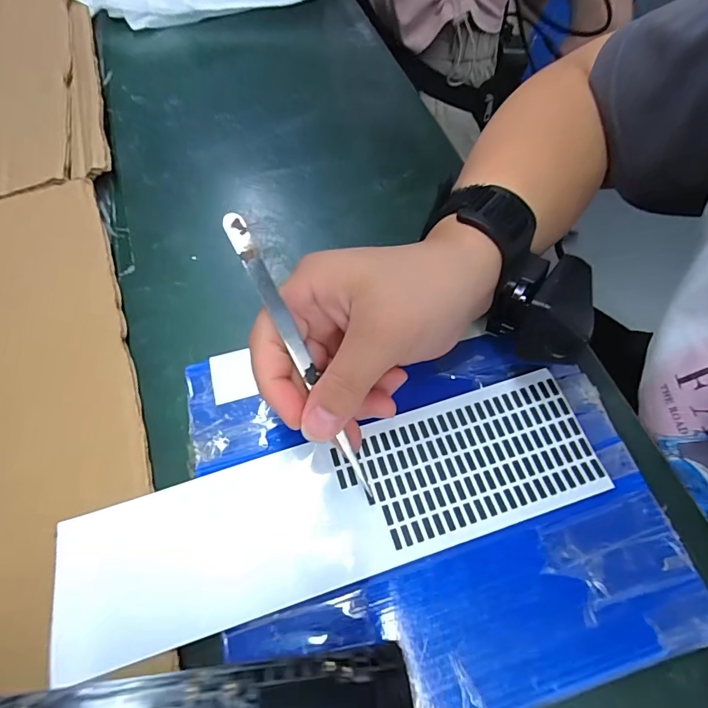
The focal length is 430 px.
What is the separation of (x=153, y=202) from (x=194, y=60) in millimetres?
206

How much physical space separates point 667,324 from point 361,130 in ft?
0.85

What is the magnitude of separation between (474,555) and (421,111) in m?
0.33

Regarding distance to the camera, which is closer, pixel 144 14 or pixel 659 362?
pixel 659 362

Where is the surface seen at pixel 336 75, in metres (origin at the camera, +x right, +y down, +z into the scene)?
(-0.016, -0.258, 0.398)

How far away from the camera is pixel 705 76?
208 millimetres

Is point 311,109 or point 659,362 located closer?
point 659,362

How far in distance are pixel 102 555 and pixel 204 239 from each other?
0.649 feet

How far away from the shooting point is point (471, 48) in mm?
558

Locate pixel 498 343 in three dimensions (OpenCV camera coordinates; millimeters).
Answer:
(81, -6, 240)

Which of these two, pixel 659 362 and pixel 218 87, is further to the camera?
pixel 218 87

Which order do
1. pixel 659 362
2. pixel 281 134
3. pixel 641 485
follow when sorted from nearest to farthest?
pixel 641 485 < pixel 659 362 < pixel 281 134

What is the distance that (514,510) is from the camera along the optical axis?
0.20 metres

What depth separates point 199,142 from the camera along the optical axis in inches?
13.52

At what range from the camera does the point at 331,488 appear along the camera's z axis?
20.4 cm

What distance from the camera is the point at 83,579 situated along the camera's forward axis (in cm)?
18.7

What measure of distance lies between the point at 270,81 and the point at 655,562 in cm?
45.6

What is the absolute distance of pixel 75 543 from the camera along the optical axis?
195mm

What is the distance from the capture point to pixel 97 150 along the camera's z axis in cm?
31.5

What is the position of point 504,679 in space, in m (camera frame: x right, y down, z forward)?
(0.060, 0.130, 0.172)

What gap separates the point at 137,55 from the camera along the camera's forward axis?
418 mm

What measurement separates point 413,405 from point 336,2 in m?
0.45

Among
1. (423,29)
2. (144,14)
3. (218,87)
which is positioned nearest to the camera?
(218,87)
